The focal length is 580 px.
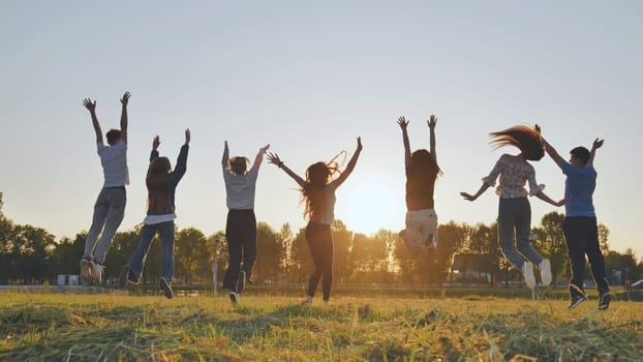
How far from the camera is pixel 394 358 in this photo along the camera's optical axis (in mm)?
3738

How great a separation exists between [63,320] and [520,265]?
6836 mm

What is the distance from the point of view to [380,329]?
515 centimetres

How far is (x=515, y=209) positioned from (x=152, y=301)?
24.2ft

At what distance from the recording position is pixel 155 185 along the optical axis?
10.6 metres

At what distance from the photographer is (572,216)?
9680mm

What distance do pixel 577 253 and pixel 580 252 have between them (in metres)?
0.06

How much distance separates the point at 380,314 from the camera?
764 cm

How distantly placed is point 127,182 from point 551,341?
337 inches

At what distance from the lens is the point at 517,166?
31.9 feet

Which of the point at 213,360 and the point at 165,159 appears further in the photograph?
the point at 165,159

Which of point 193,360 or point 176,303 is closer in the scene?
point 193,360

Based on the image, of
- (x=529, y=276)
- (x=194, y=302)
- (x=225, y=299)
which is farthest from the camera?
(x=225, y=299)

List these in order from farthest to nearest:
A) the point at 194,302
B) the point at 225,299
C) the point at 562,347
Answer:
the point at 225,299
the point at 194,302
the point at 562,347

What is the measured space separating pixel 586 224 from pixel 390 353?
23.0 ft

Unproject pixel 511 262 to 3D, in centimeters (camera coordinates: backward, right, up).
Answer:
(-968, 314, -135)

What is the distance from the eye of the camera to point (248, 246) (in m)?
10.8

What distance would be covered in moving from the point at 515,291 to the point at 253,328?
73362 mm

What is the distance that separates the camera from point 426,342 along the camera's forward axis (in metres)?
3.85

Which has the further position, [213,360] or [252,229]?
[252,229]

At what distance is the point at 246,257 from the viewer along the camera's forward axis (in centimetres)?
1084

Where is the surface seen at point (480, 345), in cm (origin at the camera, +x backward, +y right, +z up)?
(-374, 102, -106)

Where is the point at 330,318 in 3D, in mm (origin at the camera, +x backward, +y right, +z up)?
(-7312, 110, -1716)
